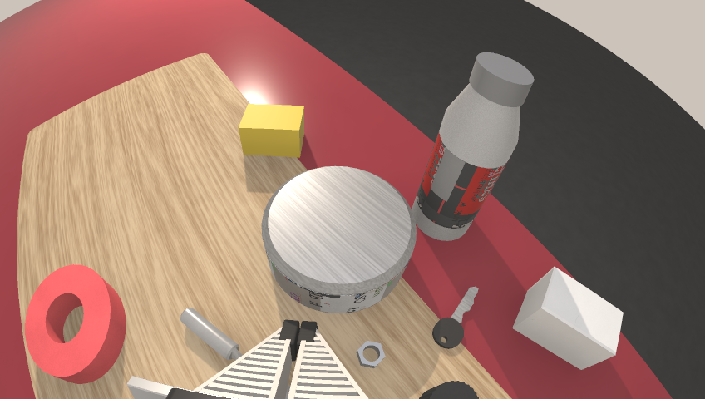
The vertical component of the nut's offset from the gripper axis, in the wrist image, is 1.1 cm down.
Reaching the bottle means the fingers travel 8.5 cm right, 9.1 cm up and 2.1 cm forward.
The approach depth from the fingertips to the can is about 2.1 cm.
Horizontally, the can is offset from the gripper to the right.
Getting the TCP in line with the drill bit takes 4.6 cm left and 0.1 cm down.
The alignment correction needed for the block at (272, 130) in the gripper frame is 3.1 cm left and 9.1 cm up.
